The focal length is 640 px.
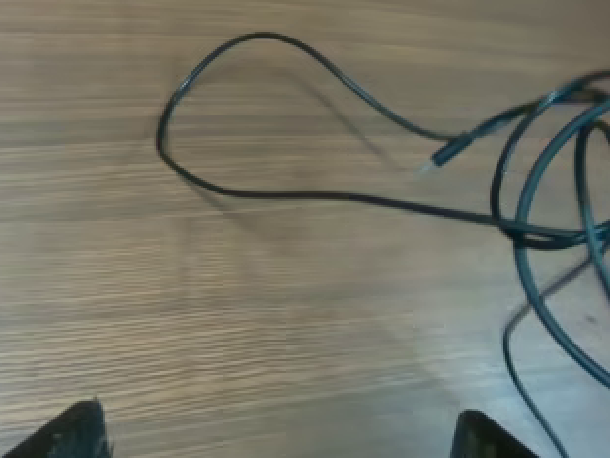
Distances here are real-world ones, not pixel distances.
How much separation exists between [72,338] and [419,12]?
1.026 ft

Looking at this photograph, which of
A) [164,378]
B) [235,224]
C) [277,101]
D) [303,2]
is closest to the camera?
[164,378]

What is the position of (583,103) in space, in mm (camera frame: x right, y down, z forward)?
(208, -94, 481)

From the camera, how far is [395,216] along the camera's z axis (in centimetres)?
39.6

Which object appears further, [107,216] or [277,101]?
[277,101]

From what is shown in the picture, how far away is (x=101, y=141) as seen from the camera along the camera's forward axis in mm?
342

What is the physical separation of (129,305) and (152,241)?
1.40 inches

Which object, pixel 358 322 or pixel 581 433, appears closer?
pixel 358 322

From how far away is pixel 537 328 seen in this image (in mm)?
413

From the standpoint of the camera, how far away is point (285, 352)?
34.9cm

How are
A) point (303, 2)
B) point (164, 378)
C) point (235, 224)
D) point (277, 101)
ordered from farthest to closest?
point (303, 2) > point (277, 101) > point (235, 224) > point (164, 378)

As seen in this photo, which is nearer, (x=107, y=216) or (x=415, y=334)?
(x=107, y=216)

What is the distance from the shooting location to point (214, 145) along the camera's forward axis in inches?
14.39

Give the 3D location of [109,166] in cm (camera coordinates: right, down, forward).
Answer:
(-10.5, -3.4, 34.1)

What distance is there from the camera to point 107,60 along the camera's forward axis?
0.356 meters

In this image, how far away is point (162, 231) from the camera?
1.121 ft

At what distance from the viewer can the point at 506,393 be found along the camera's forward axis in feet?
1.286

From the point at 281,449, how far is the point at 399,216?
154mm

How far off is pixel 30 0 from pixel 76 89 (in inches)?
2.29

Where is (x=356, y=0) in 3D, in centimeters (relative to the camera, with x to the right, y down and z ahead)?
(3.4, -15.4, 43.0)

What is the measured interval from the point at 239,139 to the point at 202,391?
0.143 meters

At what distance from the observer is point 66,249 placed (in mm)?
322

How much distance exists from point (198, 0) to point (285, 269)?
17.3 centimetres
